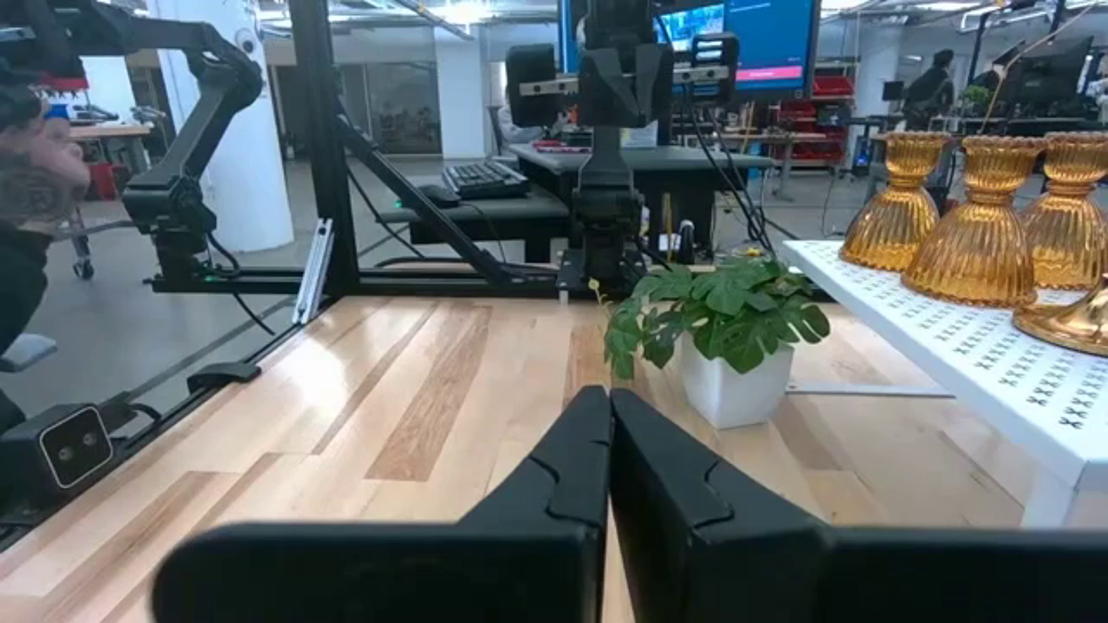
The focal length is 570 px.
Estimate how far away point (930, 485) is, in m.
0.385
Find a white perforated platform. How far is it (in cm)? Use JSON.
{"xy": [1032, 383], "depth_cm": 23.1}
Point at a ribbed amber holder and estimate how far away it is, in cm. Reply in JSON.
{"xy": [972, 262], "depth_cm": 32.5}
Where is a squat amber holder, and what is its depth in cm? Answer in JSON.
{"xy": [1063, 218], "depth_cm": 35.3}
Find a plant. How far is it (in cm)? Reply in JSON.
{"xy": [745, 308], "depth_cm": 39.5}
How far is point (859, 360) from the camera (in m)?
0.572
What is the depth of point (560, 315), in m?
0.708
